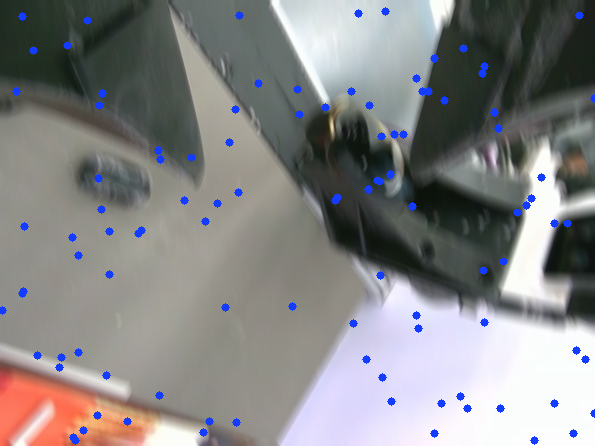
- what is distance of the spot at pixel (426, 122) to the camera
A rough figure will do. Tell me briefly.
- 13 centimeters or so.
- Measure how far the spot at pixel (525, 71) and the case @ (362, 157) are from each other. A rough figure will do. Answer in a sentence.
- It comes to 8 centimeters.
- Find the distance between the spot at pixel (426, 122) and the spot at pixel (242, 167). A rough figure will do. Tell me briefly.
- Estimated: 37 centimeters.
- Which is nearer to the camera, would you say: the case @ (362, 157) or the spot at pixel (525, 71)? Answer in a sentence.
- Pretty sure it's the spot at pixel (525, 71).
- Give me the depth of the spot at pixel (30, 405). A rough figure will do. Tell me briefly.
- Approximately 35 centimeters.
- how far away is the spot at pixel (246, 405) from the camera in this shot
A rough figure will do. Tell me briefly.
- Roughly 57 centimeters from the viewpoint.
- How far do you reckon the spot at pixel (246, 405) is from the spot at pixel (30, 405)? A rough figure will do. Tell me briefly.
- Estimated: 30 centimeters.
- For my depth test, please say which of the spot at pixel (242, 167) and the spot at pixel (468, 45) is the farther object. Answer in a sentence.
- It would be the spot at pixel (242, 167).
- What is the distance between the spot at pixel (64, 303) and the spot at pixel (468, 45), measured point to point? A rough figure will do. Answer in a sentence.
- It's about 41 centimeters.
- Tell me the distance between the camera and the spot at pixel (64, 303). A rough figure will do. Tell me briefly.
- Estimated at 36 centimeters.
